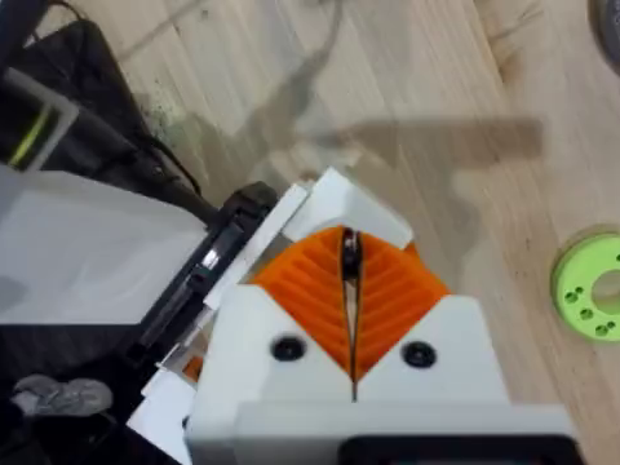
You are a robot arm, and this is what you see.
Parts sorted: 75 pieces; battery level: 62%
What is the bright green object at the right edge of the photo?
It is a round, ring-shaped piece with a large central hole and several small holes.
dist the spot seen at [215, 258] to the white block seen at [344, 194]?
Approx. 6.6 cm
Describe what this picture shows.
A white gripper with orange ribbed fingers is held over a light wooden surface, with a green ring-shaped part on the right and dark and white items on the left.
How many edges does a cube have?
12 edges
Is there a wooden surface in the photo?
Yes, there is.
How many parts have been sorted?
75 pieces
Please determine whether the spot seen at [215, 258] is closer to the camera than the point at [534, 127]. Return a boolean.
True
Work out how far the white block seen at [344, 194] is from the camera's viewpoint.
Approx. 21.8 cm
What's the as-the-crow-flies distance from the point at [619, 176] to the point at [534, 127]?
Approx. 7.9 cm
